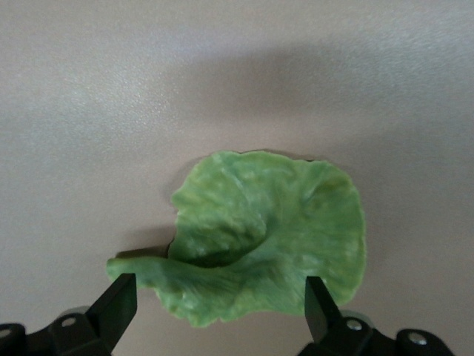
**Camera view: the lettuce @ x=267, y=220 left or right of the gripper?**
right

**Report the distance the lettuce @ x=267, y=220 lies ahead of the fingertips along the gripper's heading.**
~0.7 centimeters

